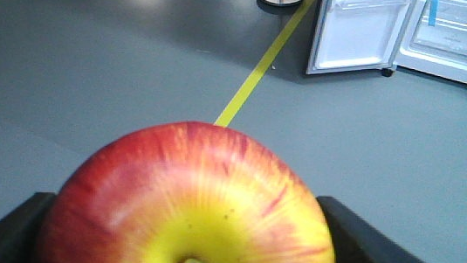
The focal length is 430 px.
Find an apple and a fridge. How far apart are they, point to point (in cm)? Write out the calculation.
Apple: pixel (184, 236), depth ≈ 9.5 cm
Fridge: pixel (392, 7), depth ≈ 166.0 cm
Offset in the image plane ≈ 91.3 cm
Depth offset = 166.0 - 9.5 = 156.5 cm
Straight-line distance = √(offset in the image plane² + depth offset²) = √(91.3² + 156.5²) = 181.2 cm
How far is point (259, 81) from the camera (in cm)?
192.0
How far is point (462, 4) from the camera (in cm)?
168.7
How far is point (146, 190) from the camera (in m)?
0.10
